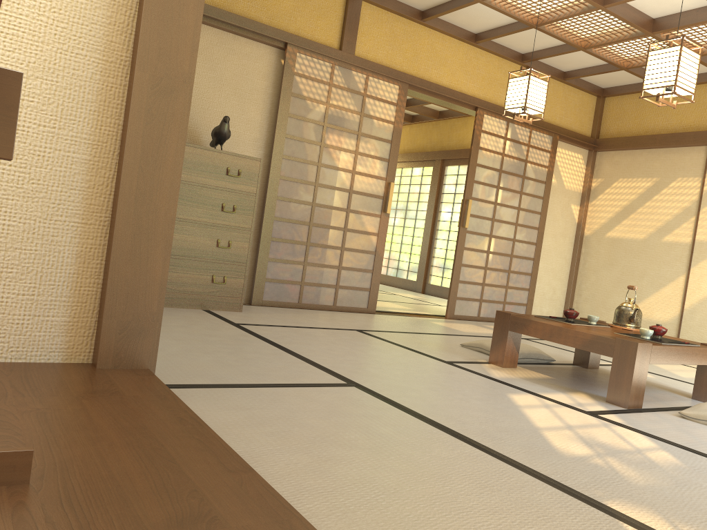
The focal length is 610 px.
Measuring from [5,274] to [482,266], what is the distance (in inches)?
215

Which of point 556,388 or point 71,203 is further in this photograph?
point 556,388

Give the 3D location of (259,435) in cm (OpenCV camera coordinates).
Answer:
(-30, 54, 194)

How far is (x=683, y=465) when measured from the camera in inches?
90.2

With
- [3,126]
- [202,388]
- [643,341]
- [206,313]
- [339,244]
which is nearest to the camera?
[3,126]

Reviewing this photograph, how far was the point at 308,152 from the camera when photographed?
5.44 meters

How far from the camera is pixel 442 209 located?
32.7 ft

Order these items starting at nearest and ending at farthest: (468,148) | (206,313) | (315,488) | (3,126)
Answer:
(3,126)
(315,488)
(206,313)
(468,148)

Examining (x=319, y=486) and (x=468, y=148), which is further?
(x=468, y=148)

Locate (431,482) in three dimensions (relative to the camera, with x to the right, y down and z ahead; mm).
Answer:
(223, 623, 1757)

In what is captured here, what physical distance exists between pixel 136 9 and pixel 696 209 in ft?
20.8

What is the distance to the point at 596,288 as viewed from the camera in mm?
7473

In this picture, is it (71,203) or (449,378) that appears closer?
(71,203)

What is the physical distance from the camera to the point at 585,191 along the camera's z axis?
25.0 feet

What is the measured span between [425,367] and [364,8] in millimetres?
3700

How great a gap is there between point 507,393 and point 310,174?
2992mm

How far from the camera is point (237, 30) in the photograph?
500 cm

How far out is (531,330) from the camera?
3.74 m

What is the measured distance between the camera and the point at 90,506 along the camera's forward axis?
1.06 m

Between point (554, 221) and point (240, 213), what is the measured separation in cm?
434

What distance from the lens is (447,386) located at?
3.09 metres

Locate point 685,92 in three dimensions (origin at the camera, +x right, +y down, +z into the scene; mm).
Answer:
(2077, -1083, 3833)

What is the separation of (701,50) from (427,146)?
267 inches
